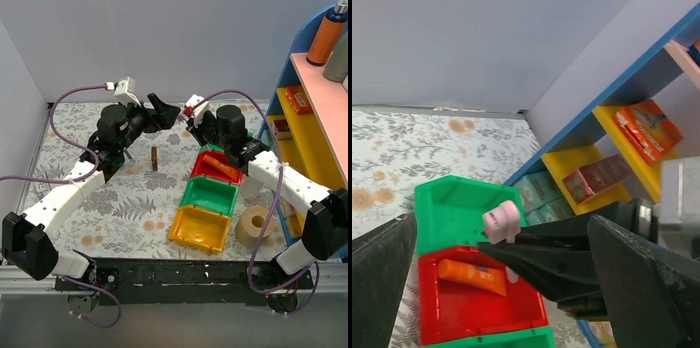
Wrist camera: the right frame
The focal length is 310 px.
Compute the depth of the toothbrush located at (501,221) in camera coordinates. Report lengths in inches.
Somewhere near 7.4 inches.
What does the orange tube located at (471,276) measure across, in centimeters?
About 3.1 centimeters.
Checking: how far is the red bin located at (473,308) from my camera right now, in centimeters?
Roughly 47.7 centimeters.
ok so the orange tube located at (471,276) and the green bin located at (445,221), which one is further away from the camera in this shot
The green bin.
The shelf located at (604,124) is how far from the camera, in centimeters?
Depth: 47.9 centimeters.
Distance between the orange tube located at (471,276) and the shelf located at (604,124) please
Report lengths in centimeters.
approx 31.3 centimeters
